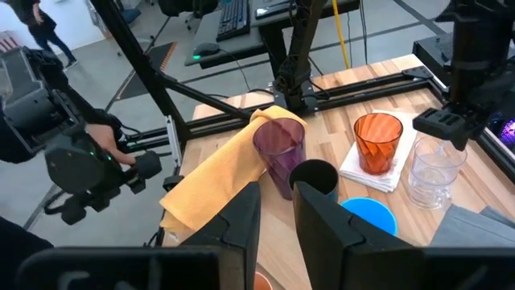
(1) Along the gripper's pointing direction, would the purple cup near column 278, row 139 lie beyond a 0.2 metres advance? (Y/N)
Solution: Y.
(2) Give the lateral move that would center the gripper on the black cup near column 315, row 171. A rough figure will do.
Solution: 0.09 metres right.
(3) Compute the depth of the black cup near column 315, row 171 in camera coordinates. A rough figure will do.
Solution: 0.43 metres.
